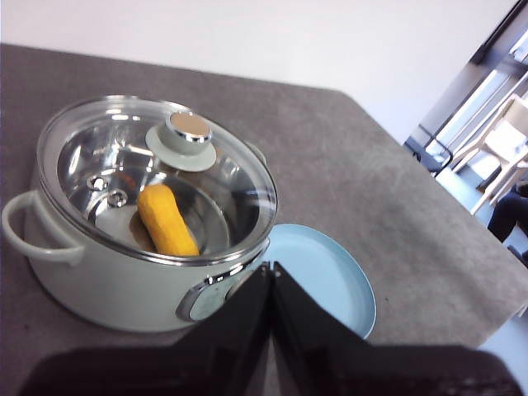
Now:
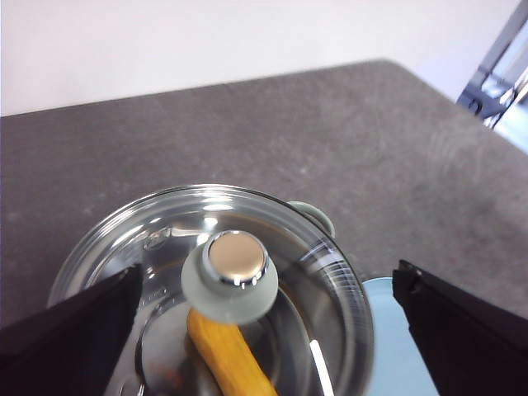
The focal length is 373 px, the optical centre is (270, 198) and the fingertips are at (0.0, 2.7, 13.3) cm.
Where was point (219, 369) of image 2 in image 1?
[158, 224]
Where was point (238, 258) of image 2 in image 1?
[190, 127]
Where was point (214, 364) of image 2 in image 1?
[155, 221]
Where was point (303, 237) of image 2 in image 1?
[239, 158]
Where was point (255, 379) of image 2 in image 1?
[184, 237]
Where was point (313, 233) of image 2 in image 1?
[248, 157]
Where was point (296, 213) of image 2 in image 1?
[239, 141]
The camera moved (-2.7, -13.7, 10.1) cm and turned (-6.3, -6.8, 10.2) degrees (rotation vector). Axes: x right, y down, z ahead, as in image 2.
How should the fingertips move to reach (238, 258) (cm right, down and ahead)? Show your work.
Same point in image 1: (190, 127)
Lens distortion: small
With the camera's turn undone = (190, 127) rotated by (6.3, 6.8, -10.2) degrees = (219, 97)
Disparity in y = 97 - 258 = -161 px
Pixels from centre = 97 - 198 = -101 px
Depth = (focal length * move down - pixels from centre * move ahead) / disparity = (373 * (-13.7) - (-101) * 10.1) / (-161) = (-5110.1 - (-1020.1)) / (-161) = -4090 / (-161) = 25.4 cm
Right of the camera = (x - centre x) * depth / focal length = (238 - 270) * 25.4 / 373 = -2.2 cm
Down from the camera = (y - centre y) * depth / focal length = (258 - 198) * 25.4 / 373 = 4.1 cm
Offset = (right, down, depth) - fingertips = (-2.2, 4.1, 25.4) - (0.0, 2.7, 13.3) = (-2.2, 1.4, 12.1) cm
Between the fingers? no
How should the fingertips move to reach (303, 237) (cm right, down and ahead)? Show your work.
Same point in image 1: (239, 158)
Lens distortion: small
With the camera's turn undone = (239, 158) rotated by (6.3, 6.8, -10.2) degrees = (273, 119)
Disparity in y = 119 - 237 = -118 px
Pixels from centre = 119 - 198 = -79 px
Depth = (focal length * move down - pixels from centre * move ahead) / disparity = (373 * (-13.7) - (-79) * 10.1) / (-118) = (-5110.1 - (-797.9)) / (-118) = -4312.2 / (-118) = 36.5 cm
Right of the camera = (x - centre x) * depth / focal length = (303 - 270) * 36.5 / 373 = 3.2 cm
Down from the camera = (y - centre y) * depth / focal length = (237 - 198) * 36.5 / 373 = 3.8 cm
Offset = (right, down, depth) - fingertips = (3.2, 3.8, 36.5) - (0.0, 2.7, 13.3) = (3.2, 1.1, 23.2) cm
Between the fingers? no
